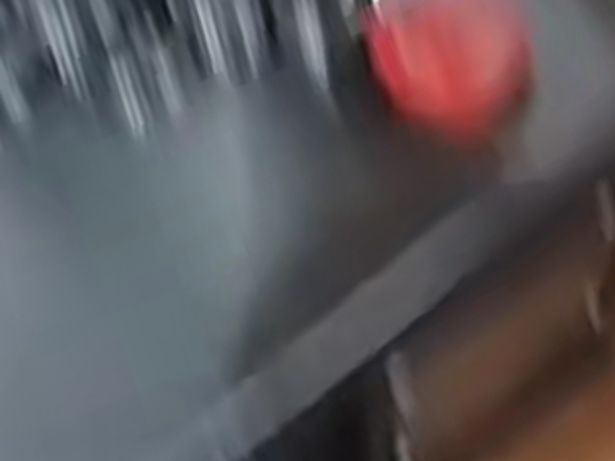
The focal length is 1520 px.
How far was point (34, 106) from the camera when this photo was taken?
1.247 ft

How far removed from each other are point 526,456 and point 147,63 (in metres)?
0.165

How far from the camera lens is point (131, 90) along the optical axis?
0.376 m

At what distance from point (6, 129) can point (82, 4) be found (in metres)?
0.036

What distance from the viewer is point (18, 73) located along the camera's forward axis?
1.230 feet

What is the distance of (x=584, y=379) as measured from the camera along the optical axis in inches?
17.88

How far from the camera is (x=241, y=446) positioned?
319 mm

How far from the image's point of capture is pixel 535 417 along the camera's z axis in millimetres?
451

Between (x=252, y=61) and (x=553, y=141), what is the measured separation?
79 millimetres

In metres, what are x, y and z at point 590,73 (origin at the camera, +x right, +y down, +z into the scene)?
(0.072, -0.040, 0.384)

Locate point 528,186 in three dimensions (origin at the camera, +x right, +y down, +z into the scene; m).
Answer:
(0.051, -0.010, 0.350)

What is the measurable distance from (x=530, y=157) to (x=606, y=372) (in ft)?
0.326

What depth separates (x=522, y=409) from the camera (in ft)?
1.483

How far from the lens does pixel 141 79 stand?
37.5cm

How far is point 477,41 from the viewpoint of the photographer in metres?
0.357

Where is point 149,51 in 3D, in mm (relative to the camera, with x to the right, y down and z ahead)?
(-38, -43, 375)

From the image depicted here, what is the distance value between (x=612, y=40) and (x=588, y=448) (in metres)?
0.128
